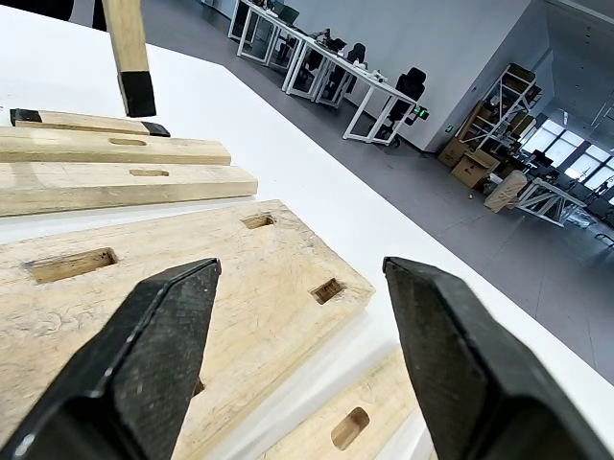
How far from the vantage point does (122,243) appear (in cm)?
18.2

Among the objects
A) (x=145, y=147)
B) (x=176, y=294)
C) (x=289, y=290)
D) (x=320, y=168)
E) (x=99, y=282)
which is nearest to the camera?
(x=176, y=294)

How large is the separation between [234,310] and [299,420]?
0.07m

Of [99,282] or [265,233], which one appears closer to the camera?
[99,282]

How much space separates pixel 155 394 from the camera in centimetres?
6.3

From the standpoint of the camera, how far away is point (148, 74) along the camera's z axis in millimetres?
249

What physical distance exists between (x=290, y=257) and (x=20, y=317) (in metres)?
0.16

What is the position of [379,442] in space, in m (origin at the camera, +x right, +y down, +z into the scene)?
(0.041, 0.104, 0.156)

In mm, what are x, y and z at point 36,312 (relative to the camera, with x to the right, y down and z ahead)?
(-123, 30, 133)

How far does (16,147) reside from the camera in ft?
0.66

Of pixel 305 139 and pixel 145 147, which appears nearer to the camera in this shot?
pixel 145 147

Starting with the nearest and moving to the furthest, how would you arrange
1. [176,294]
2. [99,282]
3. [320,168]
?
1. [176,294]
2. [99,282]
3. [320,168]

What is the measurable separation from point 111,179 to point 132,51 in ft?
0.35

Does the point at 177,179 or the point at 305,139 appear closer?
the point at 177,179

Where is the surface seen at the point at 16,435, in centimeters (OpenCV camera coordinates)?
(-4.3, 2.8, 4.2)

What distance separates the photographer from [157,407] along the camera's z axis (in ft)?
0.21

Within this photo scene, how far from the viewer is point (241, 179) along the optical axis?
0.30m

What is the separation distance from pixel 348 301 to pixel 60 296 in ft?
0.58

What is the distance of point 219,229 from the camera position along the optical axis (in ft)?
0.74

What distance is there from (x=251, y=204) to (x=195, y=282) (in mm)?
197

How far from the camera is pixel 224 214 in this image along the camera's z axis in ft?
0.80

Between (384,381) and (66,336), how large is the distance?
175 mm

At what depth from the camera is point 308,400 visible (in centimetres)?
18.3
